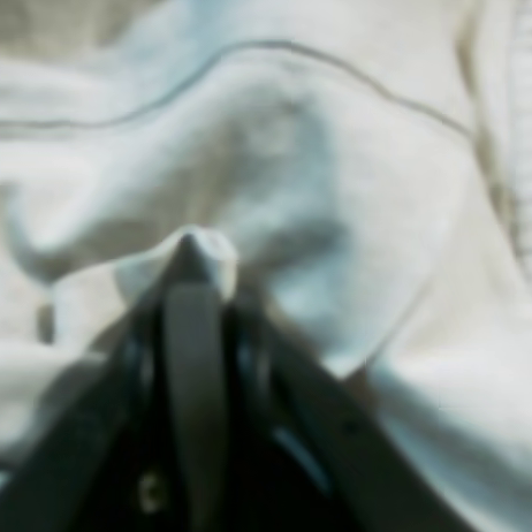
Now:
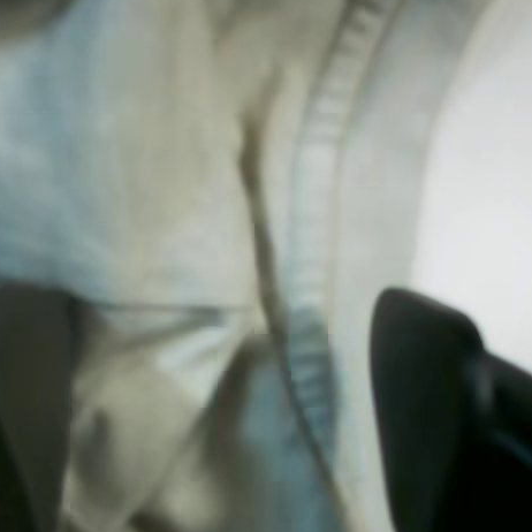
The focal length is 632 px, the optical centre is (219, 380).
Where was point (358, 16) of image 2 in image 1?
out of view
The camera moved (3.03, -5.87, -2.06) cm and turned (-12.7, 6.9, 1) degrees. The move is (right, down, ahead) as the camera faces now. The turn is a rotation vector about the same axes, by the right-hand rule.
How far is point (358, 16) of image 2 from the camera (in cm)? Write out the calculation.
Match in image 1: out of view, so can't triangulate
Depth ≈ 12.4 cm
